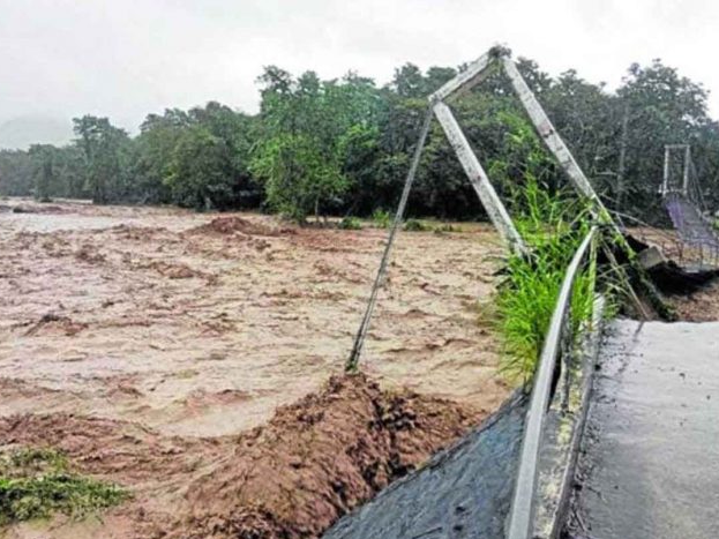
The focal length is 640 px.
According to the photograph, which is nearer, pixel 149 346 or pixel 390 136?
pixel 149 346

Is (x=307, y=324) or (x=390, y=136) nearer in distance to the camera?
(x=307, y=324)

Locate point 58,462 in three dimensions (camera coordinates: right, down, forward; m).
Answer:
(-1.93, 1.23, 4.06)

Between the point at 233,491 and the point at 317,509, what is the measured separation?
468 mm

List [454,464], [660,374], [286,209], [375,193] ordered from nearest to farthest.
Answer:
1. [454,464]
2. [660,374]
3. [286,209]
4. [375,193]

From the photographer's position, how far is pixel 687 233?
1166cm

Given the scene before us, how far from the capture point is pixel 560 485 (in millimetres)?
1879

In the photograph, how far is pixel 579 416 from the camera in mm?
2433

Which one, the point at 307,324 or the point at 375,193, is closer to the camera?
the point at 307,324

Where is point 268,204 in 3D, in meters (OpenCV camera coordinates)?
(-4.24, -3.00, 29.59)

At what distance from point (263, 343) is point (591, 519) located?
19.3 feet

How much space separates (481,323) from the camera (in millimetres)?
8460

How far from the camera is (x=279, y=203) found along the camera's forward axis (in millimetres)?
23990

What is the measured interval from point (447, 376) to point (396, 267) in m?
7.95

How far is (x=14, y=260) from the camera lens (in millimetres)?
14499

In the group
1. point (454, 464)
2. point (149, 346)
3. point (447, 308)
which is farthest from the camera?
point (447, 308)

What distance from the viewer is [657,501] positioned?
2.02 m

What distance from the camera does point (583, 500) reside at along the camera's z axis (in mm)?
2017

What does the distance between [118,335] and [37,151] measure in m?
56.2

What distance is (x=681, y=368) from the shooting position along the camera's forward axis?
3.63 metres

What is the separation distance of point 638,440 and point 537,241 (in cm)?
155

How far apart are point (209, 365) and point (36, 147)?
58.7m

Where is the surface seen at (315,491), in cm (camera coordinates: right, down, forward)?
(-23, 115, 333)
